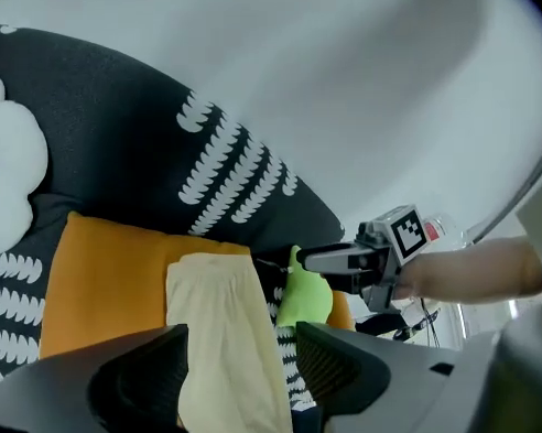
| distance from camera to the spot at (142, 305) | 170 millimetres |
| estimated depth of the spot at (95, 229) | 177 millimetres |
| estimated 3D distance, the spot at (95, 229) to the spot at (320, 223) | 598 millimetres |
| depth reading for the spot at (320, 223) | 576 millimetres |
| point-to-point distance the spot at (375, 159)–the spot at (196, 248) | 534 millimetres |
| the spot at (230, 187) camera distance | 346 millimetres |
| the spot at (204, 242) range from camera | 319 millimetres |
